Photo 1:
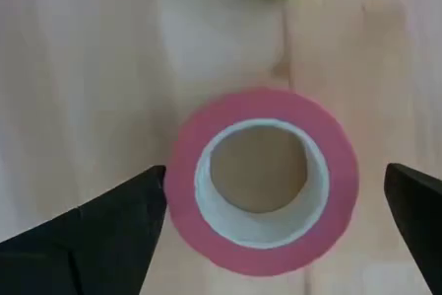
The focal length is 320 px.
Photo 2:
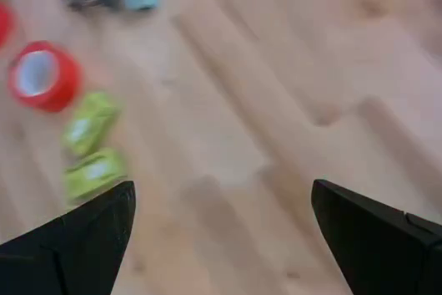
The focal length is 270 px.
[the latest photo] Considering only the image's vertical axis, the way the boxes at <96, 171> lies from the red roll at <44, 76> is down.
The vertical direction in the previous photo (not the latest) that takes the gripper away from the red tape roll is up.
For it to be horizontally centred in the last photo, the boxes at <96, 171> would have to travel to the right.
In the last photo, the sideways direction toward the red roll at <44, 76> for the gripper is left.
